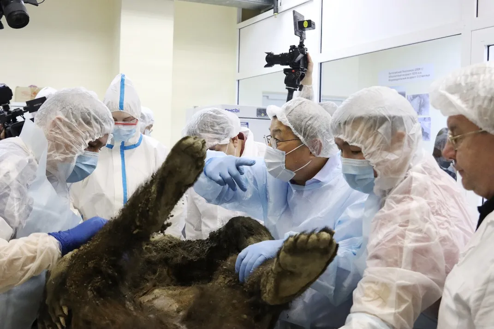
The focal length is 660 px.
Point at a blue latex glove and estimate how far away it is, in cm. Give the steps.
Location: (78, 234)
Opposite edges: (60, 244), (106, 220)
Apparent size = √((106 - 60)² + (244 - 220)²) = 52 px
Real size ≈ 17.3 cm
Depth = focal length × real size / apparent size = 660 × 17.3 / 52 = 219.6 cm
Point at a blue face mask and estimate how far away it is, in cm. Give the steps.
Location: (359, 174)
Opposite edges: (343, 158), (372, 190)
Apparent size = √((372 - 343)² + (190 - 158)²) = 43 px
Real size ≈ 14.2 cm
Depth = focal length × real size / apparent size = 660 × 14.2 / 43 = 218.0 cm
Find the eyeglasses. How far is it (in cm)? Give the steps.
Location: (459, 137)
Opposite edges: (449, 142), (483, 129)
Apparent size = √((483 - 449)² + (142 - 129)²) = 36 px
Real size ≈ 10.0 cm
Depth = focal length × real size / apparent size = 660 × 10.0 / 36 = 183.3 cm
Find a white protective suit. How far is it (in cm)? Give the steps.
Location: (123, 165)
Opposite edges: (113, 216), (127, 79)
Apparent size = √((127 - 113)² + (216 - 79)²) = 138 px
Real size ≈ 68.0 cm
Depth = focal length × real size / apparent size = 660 × 68.0 / 138 = 325.2 cm
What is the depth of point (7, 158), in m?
2.125
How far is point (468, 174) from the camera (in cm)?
182.7
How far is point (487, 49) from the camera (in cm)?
337.1
